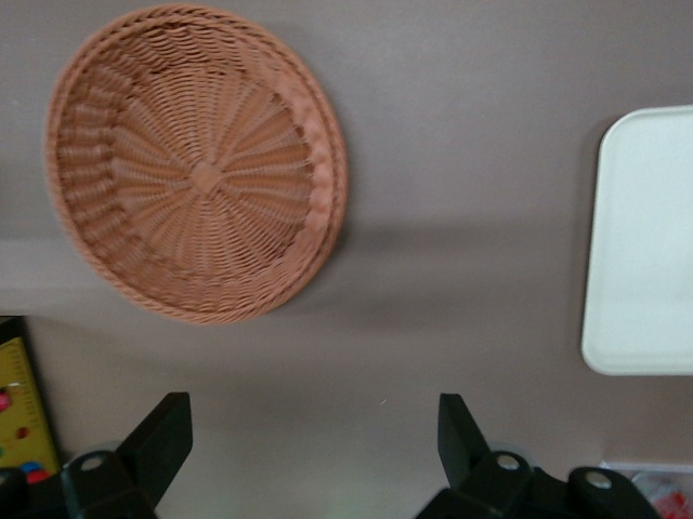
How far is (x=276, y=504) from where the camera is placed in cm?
56.2

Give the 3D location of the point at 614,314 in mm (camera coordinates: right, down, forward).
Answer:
(276, 51, 434)

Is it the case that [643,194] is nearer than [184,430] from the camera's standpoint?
No

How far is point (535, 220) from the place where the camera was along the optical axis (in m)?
0.421

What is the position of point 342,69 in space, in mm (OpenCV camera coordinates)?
(-6, -188, 401)

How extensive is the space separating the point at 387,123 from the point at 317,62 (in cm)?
8.8

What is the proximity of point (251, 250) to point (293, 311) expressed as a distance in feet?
0.282

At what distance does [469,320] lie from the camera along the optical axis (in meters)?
0.459

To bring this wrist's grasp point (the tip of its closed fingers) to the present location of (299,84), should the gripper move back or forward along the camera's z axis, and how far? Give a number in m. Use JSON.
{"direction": "forward", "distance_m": 0.200}

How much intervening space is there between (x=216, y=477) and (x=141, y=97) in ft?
1.562

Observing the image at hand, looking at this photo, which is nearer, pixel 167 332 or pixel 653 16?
pixel 653 16

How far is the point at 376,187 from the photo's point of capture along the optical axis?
0.429 metres

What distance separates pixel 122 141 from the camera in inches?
17.02

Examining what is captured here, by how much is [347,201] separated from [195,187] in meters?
0.159

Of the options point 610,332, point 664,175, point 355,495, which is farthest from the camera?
point 355,495

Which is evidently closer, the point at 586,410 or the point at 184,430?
the point at 184,430

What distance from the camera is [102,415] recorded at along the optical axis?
554mm

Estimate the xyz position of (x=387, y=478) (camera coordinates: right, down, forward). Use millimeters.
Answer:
(48, 270, 529)

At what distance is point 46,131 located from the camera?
391 mm

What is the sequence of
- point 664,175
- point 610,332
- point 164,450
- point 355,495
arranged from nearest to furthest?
point 164,450, point 664,175, point 610,332, point 355,495

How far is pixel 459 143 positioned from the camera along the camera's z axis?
1.341ft

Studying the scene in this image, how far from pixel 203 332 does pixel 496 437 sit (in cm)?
37.0

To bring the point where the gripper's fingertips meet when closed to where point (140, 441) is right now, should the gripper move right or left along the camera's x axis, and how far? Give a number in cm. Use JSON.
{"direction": "left", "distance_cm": 4.5}

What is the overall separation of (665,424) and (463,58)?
0.450m

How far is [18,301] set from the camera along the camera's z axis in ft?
1.699

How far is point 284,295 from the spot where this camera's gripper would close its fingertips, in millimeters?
255

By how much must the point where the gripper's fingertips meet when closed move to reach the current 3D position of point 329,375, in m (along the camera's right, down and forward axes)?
(-0.011, 0.079, 0.334)
